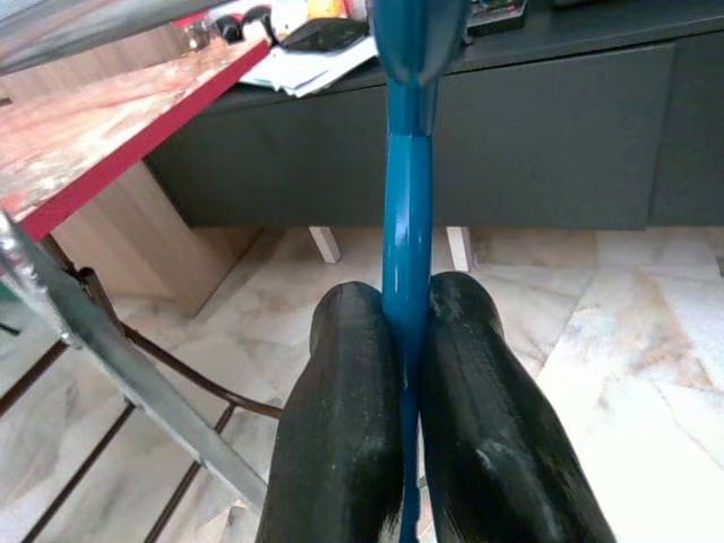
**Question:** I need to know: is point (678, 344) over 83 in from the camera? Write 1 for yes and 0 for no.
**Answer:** 0

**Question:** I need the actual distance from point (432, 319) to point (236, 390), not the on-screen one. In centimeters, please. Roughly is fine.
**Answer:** About 110 cm

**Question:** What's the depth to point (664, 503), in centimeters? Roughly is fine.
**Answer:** About 69 cm

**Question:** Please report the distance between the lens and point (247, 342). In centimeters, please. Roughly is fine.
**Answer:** About 121 cm

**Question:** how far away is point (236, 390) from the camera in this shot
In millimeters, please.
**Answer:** About 1093 mm

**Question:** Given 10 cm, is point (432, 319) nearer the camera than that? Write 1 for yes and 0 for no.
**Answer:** 1

